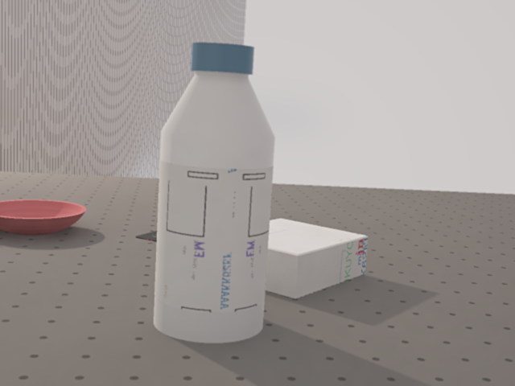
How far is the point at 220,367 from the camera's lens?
290mm

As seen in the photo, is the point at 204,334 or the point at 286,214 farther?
the point at 286,214

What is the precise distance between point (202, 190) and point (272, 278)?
112mm

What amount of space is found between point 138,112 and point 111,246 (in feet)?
15.155

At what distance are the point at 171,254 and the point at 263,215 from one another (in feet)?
0.154

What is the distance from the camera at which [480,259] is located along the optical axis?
0.525 metres

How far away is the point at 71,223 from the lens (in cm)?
51.7

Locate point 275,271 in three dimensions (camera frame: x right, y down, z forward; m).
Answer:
(0.011, 0.046, 0.399)

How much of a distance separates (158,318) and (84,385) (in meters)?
0.068

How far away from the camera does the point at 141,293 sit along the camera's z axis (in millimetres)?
387

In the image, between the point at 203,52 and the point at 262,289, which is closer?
the point at 203,52

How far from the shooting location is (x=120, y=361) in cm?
29.1

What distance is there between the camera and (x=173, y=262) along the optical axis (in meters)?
0.318

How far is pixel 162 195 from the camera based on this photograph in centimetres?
32.1

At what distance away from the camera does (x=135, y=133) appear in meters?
5.011

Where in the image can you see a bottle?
[214,203]

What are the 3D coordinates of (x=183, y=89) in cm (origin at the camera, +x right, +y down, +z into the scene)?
(-58.3, -81.9, 535.6)

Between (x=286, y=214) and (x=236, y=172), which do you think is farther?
(x=286, y=214)
